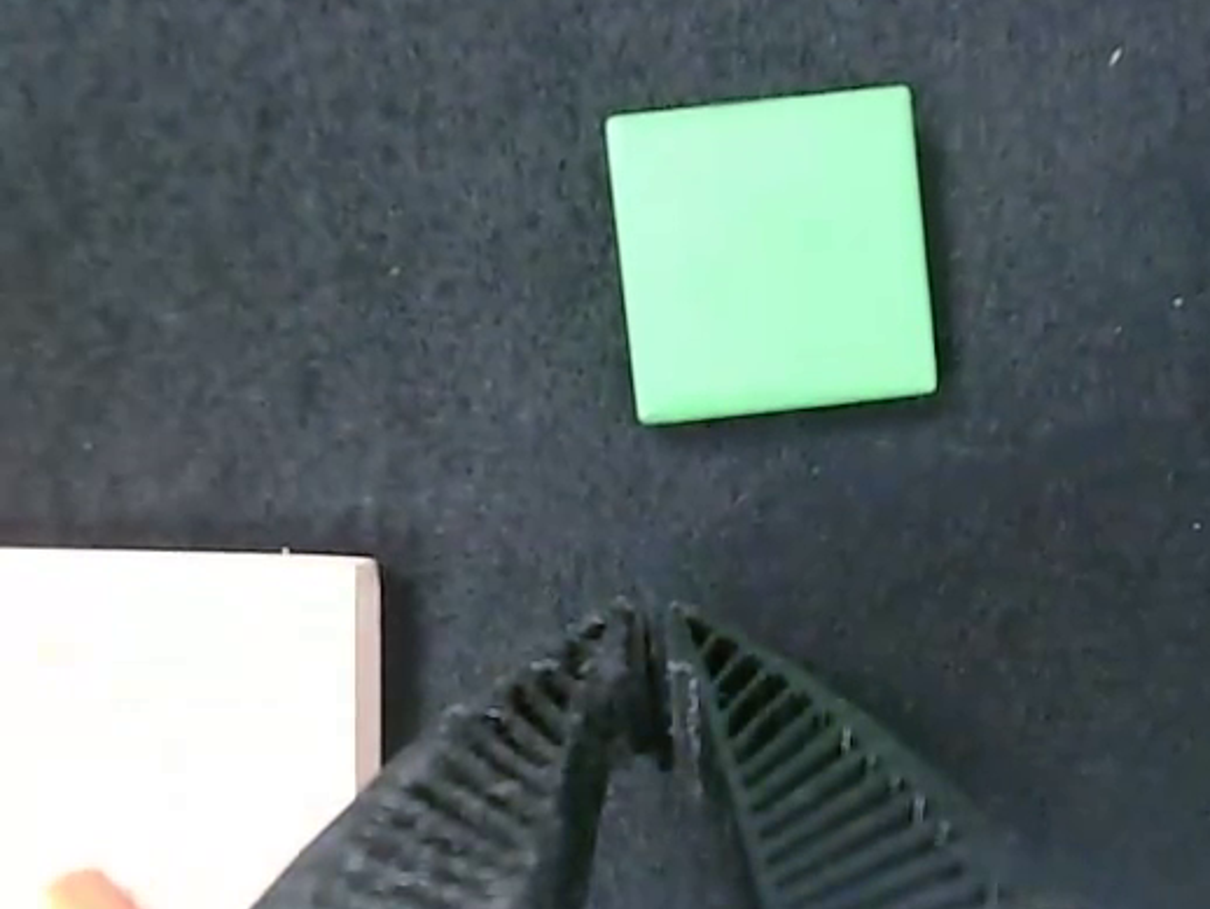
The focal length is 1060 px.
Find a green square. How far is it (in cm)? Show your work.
Pixel: (772, 251)
Edges: (756, 98), (790, 409)
Span in the image = sqrt((790 - 756)^2 + (409 - 98)^2) = 313 px
Physical span: about 3.7 cm
Distance from the camera = focal length * physical span / span in the image = 1060 * 3.7 / 313 = 12.5 cm
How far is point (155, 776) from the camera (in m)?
0.131
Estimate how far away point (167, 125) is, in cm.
13.4
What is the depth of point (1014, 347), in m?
0.134
